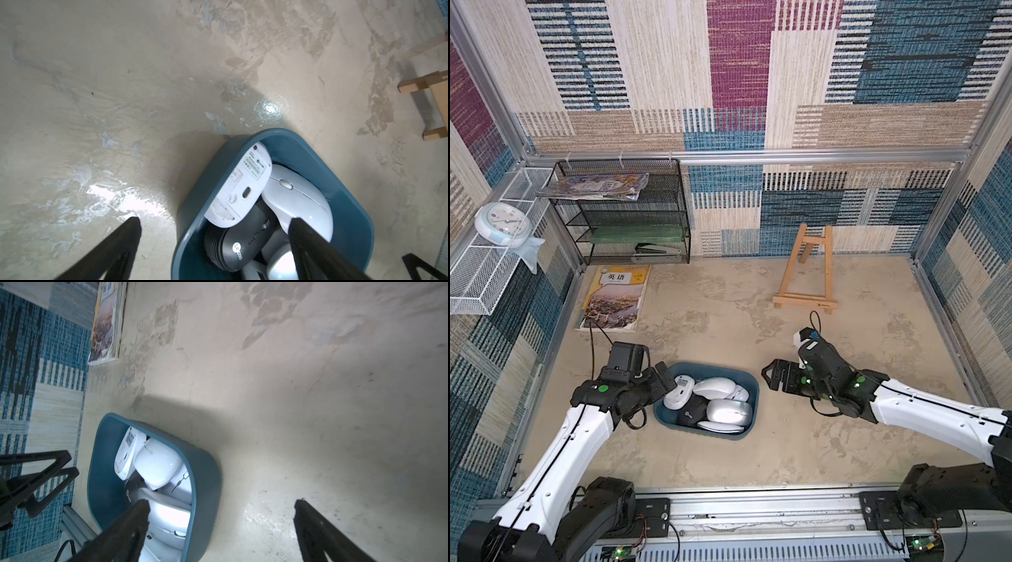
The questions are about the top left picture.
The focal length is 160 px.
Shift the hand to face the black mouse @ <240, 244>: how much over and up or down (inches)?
right by 1.0 inches; down by 3.4 inches

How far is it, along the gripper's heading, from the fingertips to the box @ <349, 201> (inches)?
~2.6 inches

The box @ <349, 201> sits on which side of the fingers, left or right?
right

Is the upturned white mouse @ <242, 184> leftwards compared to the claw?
no

